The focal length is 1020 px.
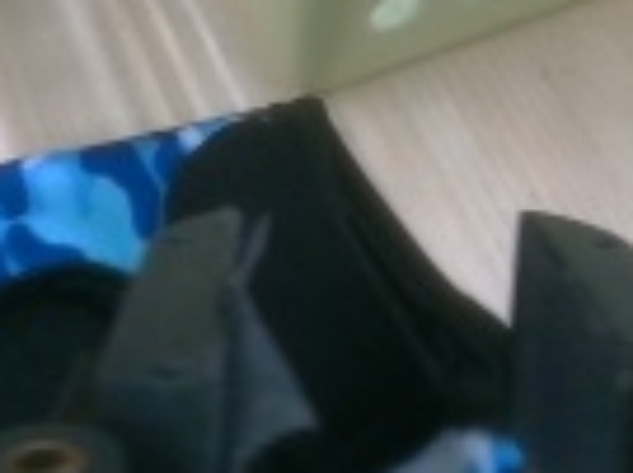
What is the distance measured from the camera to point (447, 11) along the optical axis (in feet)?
0.501

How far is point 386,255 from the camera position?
0.116 metres

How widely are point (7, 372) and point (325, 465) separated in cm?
4.2

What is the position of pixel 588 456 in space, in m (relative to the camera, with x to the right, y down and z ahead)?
(0.021, 0.017, 0.081)

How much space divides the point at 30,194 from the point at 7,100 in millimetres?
25

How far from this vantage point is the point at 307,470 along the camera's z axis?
0.401 feet

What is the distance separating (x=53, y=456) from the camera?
0.069m

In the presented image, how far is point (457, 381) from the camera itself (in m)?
0.120

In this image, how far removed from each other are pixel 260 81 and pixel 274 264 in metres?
0.057

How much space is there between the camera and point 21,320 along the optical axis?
133mm

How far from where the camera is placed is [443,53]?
16.9 centimetres

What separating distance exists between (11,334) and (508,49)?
0.093m

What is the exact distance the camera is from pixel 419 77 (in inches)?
6.58

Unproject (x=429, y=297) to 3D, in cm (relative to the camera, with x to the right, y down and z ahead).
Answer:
(1.2, 0.7, 11.5)

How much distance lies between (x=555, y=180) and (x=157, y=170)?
66mm

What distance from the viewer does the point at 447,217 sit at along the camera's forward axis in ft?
0.520

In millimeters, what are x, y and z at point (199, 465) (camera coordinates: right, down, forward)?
(-8, 16, 72)
